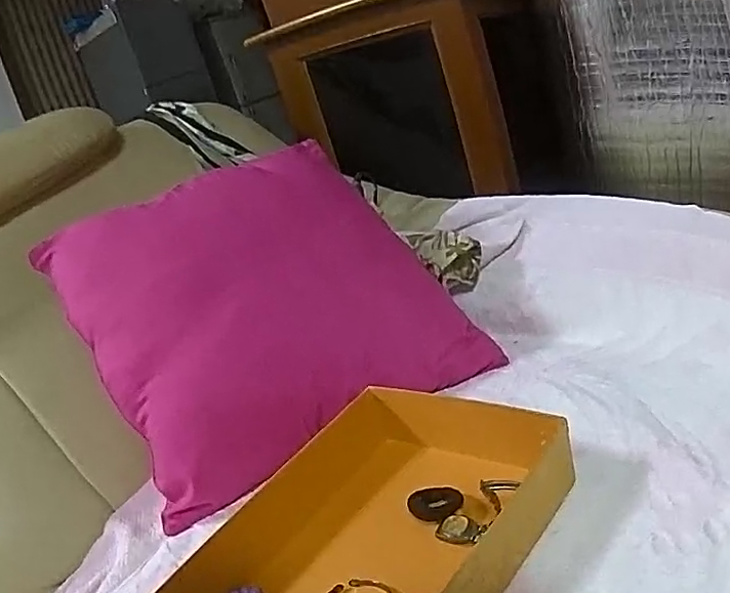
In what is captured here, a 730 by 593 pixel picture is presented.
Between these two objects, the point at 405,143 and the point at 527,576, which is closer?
the point at 527,576

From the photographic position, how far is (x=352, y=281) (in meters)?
0.653

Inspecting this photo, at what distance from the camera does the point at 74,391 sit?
61.9 centimetres

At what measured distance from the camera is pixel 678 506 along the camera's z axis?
403mm

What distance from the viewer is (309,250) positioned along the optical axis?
65.7 centimetres

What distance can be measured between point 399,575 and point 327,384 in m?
0.216

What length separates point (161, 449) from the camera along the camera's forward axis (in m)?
0.558

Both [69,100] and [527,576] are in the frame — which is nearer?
[527,576]

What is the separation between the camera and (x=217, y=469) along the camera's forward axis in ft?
1.817

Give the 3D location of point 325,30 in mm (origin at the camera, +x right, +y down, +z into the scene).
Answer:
(-68, -487, 1065)

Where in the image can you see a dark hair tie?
(429, 502)

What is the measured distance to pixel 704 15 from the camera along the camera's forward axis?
89.2cm

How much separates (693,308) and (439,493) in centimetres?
37.6

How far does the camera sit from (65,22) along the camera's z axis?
13.183 feet

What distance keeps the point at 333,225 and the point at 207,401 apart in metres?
0.243

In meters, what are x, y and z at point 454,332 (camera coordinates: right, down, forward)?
(0.095, 0.037, 0.671)

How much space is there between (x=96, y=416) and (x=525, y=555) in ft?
1.497

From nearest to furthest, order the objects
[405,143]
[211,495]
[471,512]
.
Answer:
[471,512], [211,495], [405,143]
